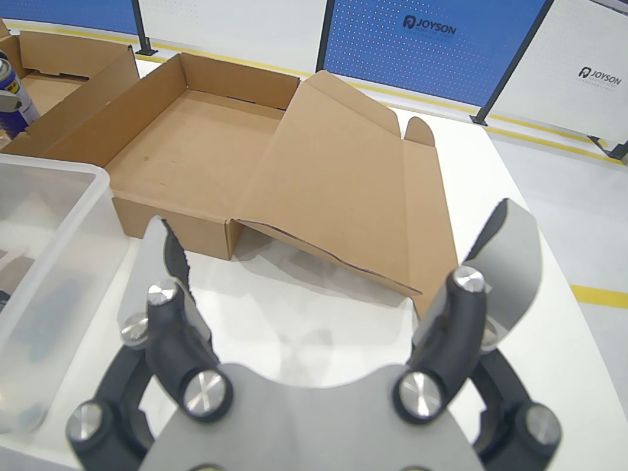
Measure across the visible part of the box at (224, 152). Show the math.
True size ≈ 48.4 cm
Opposite edges: (91, 116), (447, 213)
Apparent size = √((447 - 91)² + (213 - 116)²) = 369 px
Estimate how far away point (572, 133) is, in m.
2.57
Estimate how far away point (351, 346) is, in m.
0.27
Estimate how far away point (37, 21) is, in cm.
230.8
